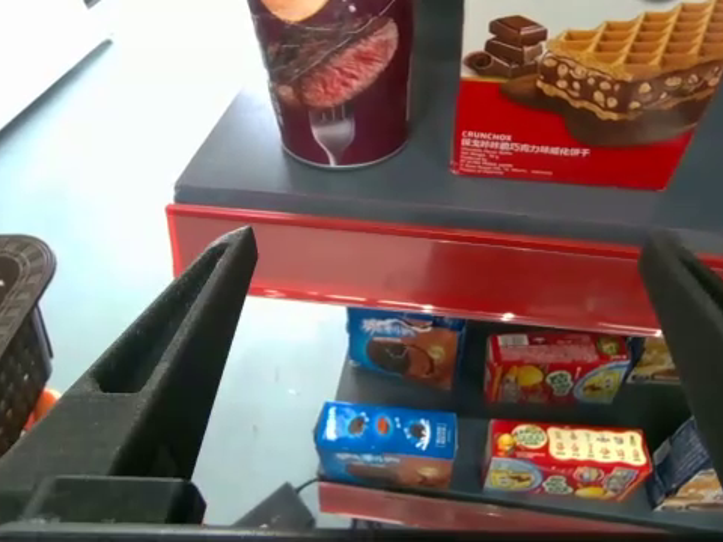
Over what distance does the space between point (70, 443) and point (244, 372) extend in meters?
1.112

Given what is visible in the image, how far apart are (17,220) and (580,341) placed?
1.616m

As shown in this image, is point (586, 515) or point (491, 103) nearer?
point (491, 103)

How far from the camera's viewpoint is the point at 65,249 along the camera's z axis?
4.761ft

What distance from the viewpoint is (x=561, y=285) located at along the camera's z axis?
20.8 cm

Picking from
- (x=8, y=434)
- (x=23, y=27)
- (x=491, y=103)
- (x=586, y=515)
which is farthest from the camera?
(x=23, y=27)

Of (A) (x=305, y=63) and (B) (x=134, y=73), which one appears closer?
(A) (x=305, y=63)

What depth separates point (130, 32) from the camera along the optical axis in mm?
2173

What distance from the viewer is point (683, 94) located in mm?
177

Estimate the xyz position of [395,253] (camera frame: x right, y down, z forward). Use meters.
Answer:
(0.015, -0.008, 0.217)

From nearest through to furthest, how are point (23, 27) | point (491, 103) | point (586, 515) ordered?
point (491, 103)
point (586, 515)
point (23, 27)

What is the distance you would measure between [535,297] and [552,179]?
0.177ft

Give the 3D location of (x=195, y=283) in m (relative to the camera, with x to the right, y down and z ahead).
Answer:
(-0.034, 0.003, 0.107)

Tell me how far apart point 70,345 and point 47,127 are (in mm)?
948

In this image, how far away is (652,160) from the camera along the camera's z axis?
20.0 centimetres

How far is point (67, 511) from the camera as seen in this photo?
0.209 feet

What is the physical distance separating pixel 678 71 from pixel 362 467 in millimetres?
430

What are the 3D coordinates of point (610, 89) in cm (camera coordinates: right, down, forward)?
(9.5, -6.9, 18.1)

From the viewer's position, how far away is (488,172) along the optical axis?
8.69 inches

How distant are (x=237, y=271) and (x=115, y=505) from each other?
62 mm

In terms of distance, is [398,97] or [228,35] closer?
[398,97]

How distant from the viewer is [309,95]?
0.700 ft

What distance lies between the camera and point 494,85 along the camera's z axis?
0.624 feet
